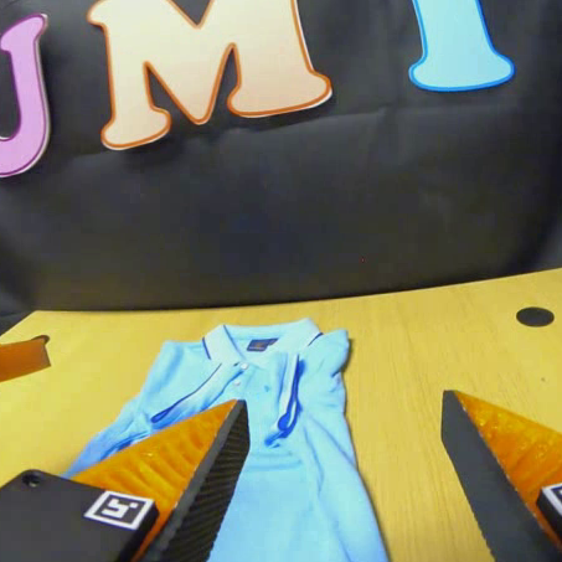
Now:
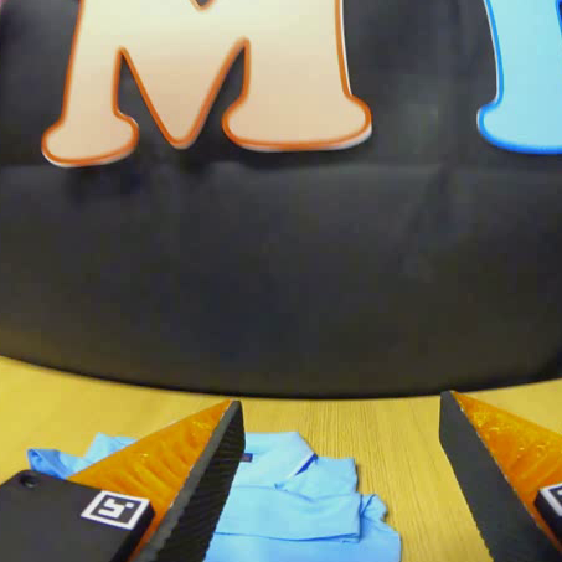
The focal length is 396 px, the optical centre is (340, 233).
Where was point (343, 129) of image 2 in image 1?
[312, 95]
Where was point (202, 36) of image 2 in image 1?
[201, 46]
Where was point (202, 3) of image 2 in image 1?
[196, 21]
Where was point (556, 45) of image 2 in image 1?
[470, 6]
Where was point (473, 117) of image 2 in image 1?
[406, 72]
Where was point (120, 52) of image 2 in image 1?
[146, 65]
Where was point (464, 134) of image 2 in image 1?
[401, 85]
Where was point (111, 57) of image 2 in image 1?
[139, 69]
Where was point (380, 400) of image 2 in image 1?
[375, 295]
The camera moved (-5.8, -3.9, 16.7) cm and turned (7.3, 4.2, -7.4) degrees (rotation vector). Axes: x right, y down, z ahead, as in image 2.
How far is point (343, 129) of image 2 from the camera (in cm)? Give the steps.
In image 1: (312, 95)
Lens distortion: too large to triangulate
Depth ≈ 37.4 cm
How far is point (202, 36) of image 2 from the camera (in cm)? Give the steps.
In image 1: (201, 46)
Lens distortion: too large to triangulate
Depth ≈ 33.5 cm
